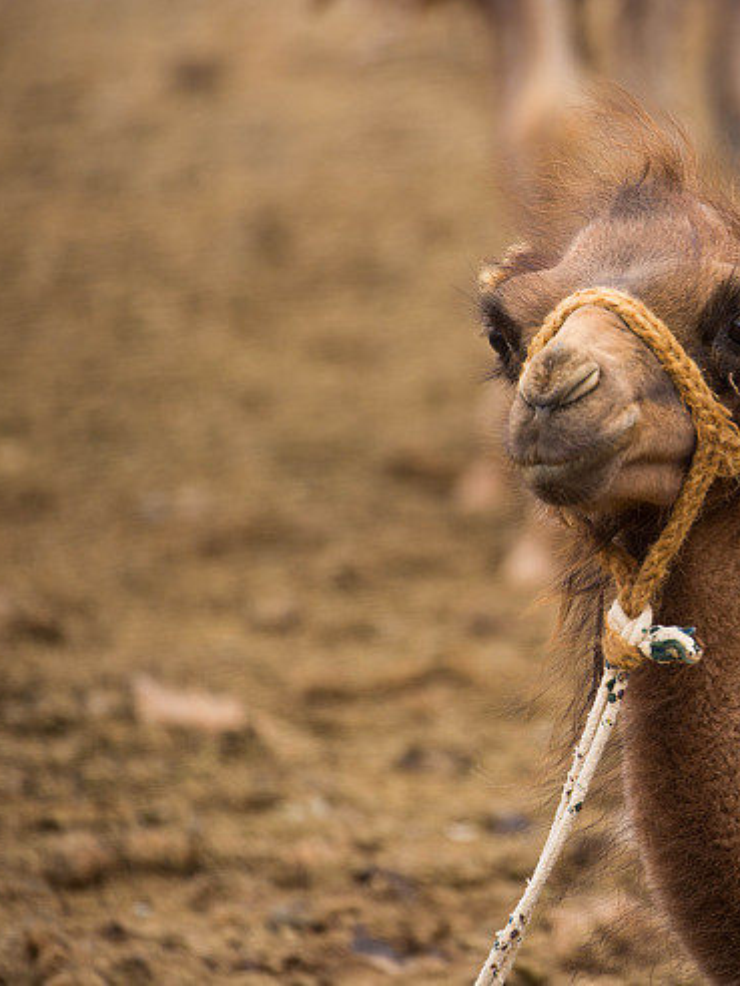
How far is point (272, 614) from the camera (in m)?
11.430
